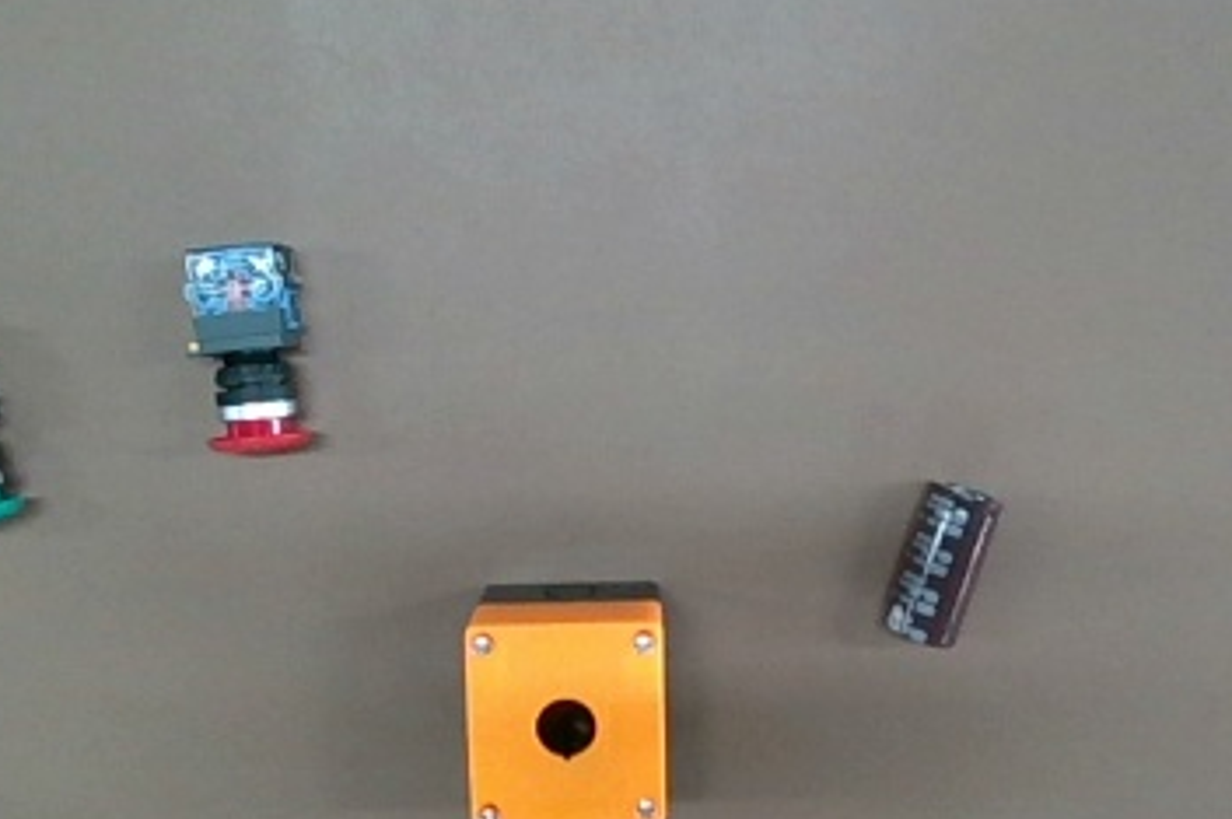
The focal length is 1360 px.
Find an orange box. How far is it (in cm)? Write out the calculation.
Location: (561, 659)
Endpoints: (466, 708), (662, 704)
Span in the image = sqrt((662 - 466)^2 + (708 - 704)^2) = 196 px
Real span ≈ 7.1 cm
Depth = focal length * real span / span in the image = 1360 * 7.1 / 196 = 49.3 cm
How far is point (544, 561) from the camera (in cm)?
55.0
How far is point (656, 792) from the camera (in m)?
0.497
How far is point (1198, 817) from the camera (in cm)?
57.4
